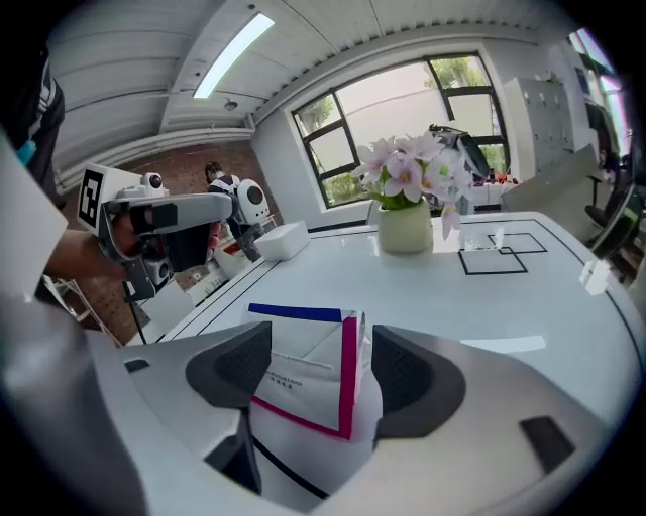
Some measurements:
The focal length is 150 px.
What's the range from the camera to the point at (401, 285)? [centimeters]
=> 19.6
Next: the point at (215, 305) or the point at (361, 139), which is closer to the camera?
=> point at (215, 305)
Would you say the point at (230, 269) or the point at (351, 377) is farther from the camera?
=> point at (230, 269)
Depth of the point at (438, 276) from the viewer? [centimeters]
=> 17.9
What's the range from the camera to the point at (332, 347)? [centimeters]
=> 9.8
